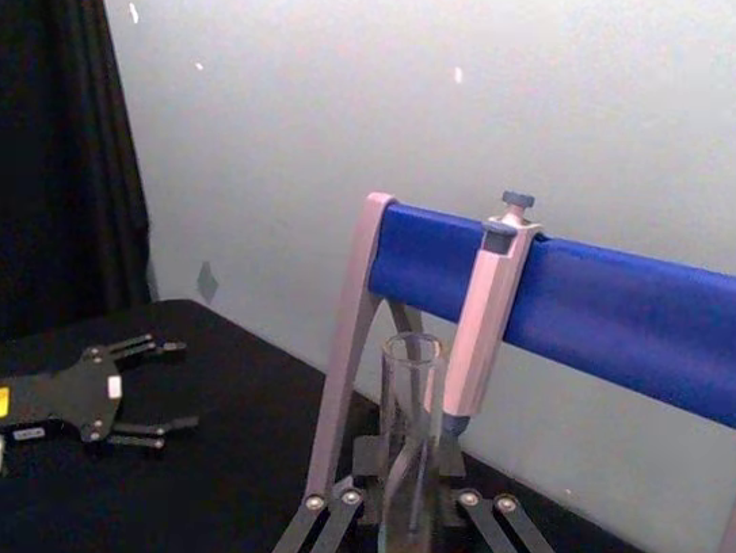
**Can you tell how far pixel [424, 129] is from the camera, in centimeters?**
Depth: 49.3 cm.

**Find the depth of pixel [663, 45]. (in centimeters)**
Estimated at 34.1 cm.

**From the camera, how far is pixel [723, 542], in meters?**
Somewhere near 0.239 m.

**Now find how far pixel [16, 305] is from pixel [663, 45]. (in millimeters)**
Roughly 985 mm.

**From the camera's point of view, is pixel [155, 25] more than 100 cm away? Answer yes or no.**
no

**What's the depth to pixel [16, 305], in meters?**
It's roughly 0.905 m from the lens.

